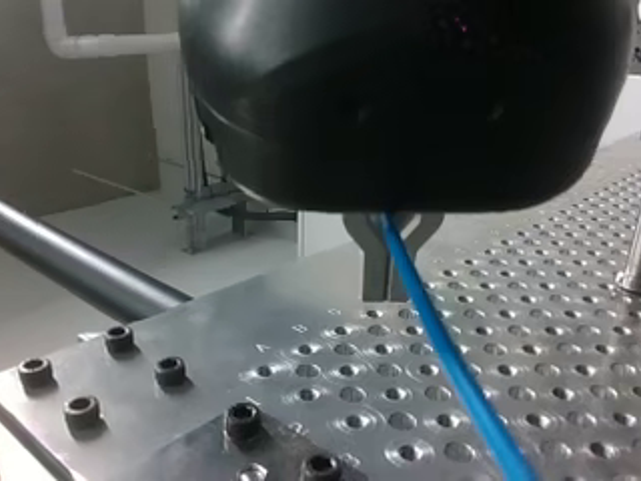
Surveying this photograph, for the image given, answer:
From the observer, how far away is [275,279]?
0.28 meters

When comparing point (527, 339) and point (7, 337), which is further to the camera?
point (7, 337)

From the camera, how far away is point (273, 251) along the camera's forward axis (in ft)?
6.74

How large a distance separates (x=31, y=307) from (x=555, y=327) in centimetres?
169.1

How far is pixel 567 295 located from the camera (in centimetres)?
27.2

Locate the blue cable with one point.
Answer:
(449, 339)

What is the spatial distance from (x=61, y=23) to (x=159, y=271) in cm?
72.6

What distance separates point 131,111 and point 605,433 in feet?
8.23

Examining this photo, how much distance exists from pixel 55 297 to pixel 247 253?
23.18 inches

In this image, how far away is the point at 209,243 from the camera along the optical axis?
6.908ft

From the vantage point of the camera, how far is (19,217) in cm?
41.8

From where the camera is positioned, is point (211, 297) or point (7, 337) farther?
point (7, 337)

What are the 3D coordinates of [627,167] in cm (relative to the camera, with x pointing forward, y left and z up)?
(51.2, -26.1, 6.2)

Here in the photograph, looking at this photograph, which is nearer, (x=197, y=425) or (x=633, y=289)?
(x=197, y=425)

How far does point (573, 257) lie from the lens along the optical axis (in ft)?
1.04

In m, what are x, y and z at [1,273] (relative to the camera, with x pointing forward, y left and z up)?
(1.879, 0.964, -0.101)

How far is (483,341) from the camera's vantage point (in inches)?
9.11

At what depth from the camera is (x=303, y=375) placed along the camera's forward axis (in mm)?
207
